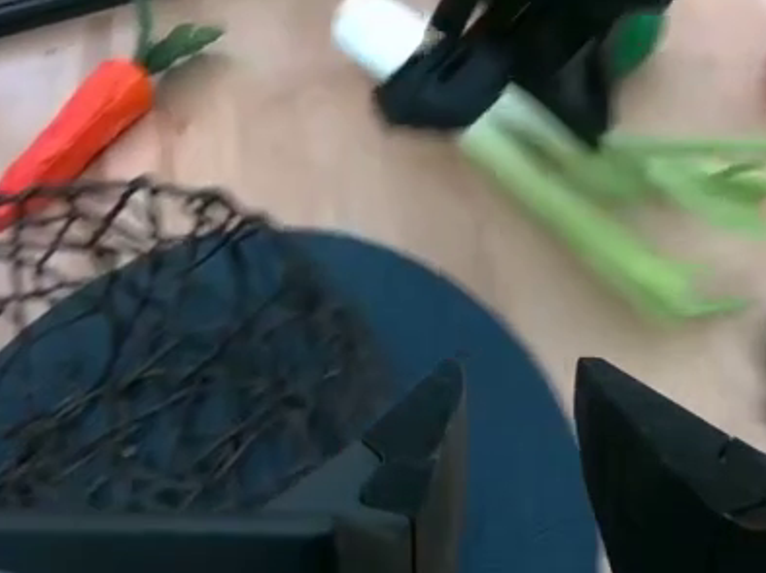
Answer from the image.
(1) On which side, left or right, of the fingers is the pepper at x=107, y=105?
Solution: left
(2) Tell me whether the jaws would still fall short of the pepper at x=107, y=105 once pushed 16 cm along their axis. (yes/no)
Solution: yes
